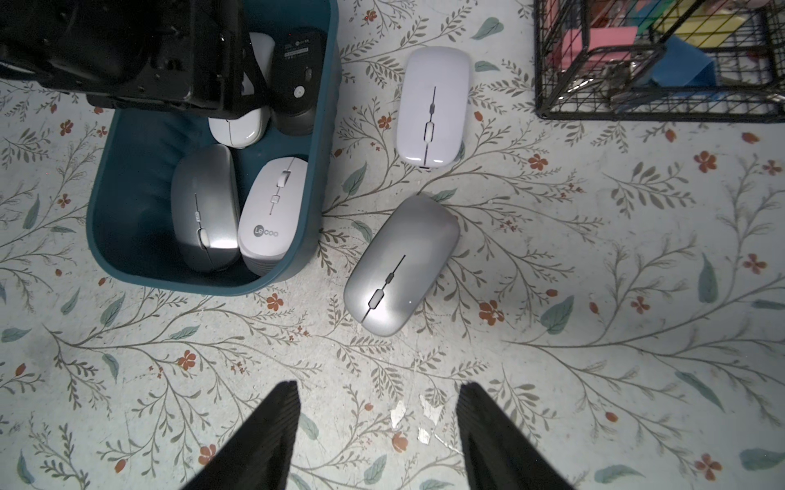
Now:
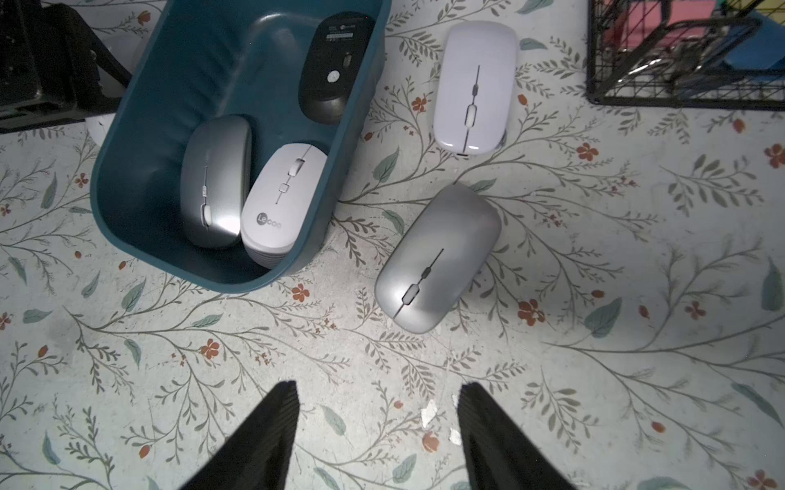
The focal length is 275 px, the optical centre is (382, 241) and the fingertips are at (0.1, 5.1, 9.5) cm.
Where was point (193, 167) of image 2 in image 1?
[182, 196]
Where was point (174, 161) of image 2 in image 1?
[162, 197]
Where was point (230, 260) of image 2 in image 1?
[224, 276]
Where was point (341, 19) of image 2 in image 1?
[295, 35]
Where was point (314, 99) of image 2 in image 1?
[285, 115]
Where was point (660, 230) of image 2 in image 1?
[606, 231]
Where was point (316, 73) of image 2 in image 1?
[283, 89]
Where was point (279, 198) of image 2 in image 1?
[272, 208]
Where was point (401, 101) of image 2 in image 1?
[368, 119]
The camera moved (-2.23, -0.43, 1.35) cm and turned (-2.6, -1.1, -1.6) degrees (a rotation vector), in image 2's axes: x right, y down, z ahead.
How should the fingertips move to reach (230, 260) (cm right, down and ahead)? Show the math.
Same point in image 1: (224, 276)
Lens distortion: small
Corrected for the turn = (224, 276) rotated by (2.6, 1.1, 1.6) degrees = (231, 259)
Shift in x = 231 - 230 = 1 px, too small to triangulate
Depth: about 22.1 cm
Right of the camera = (x - centre x) * depth / focal length = (230 - 382) * 22.1 / 275 = -12.2 cm
Down from the camera = (y - centre y) * depth / focal length = (260 - 241) * 22.1 / 275 = 1.5 cm
From the fingertips = (right, down, depth) - fingertips = (-12.2, 1.5, 22.1) - (0.1, 5.1, 9.5) = (-12.3, -3.6, 12.6) cm
Is that point where the fingertips would close? no
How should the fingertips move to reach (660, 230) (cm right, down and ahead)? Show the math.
Same point in image 1: (606, 231)
Lens distortion: small
Corrected for the turn = (606, 231) rotated by (2.6, 1.1, 1.6) degrees = (616, 225)
Shift in x = 616 - 660 = -44 px
Pixels from centre = 616 - 382 = 234 px
Depth = (focal length * move right - pixels from centre * move ahead) / shift = (275 * (-2.23) - 234 * 1.35) / (-44) = (-613.25 - 315.9) / (-44) = -929.15 / (-44) = 21.1 cm
Right of the camera: about 21.5 cm
Down from the camera: about -0.8 cm
From the fingertips = (right, down, depth) - fingertips = (21.5, -0.8, 21.1) - (0.1, 5.1, 9.5) = (21.4, -5.9, 11.6) cm
Is that point where the fingertips would close? no
